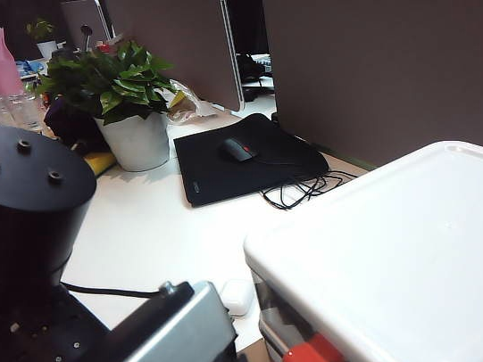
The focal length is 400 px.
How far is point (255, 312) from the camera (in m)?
0.508
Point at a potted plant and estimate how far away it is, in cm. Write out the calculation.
Position in the image: (118, 88)
Edges: (97, 123), (157, 57)
Size in the image = √((157 − 97)² + (123 − 57)²) = 89 px
Real size ≈ 19.2 cm
Depth = focal length × real size ÷ size in the image = 400 × 19.2 ÷ 89 = 86.3 cm
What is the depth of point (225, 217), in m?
0.718
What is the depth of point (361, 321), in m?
0.150
